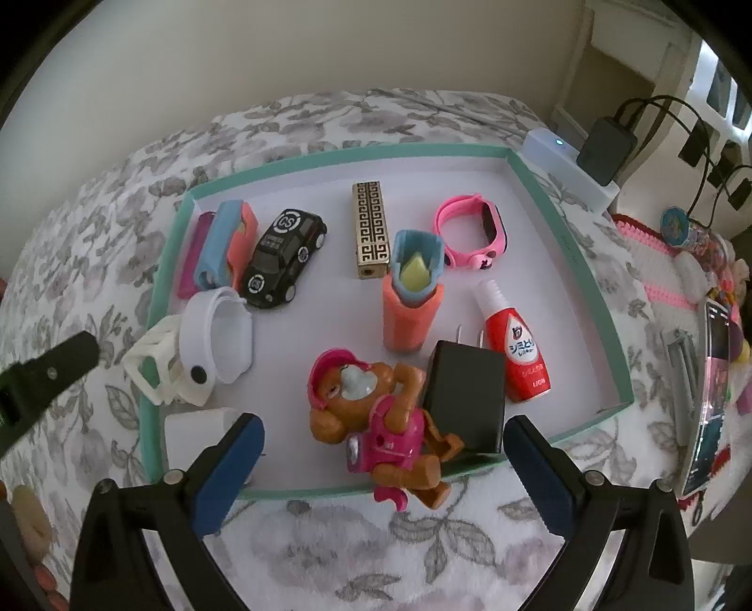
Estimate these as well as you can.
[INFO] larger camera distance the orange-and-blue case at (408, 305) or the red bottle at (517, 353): the red bottle
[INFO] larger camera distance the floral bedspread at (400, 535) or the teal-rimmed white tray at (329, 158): the teal-rimmed white tray
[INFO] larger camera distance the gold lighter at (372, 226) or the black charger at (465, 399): the gold lighter
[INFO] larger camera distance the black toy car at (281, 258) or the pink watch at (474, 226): the pink watch
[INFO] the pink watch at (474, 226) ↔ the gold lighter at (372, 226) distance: 8.0 cm
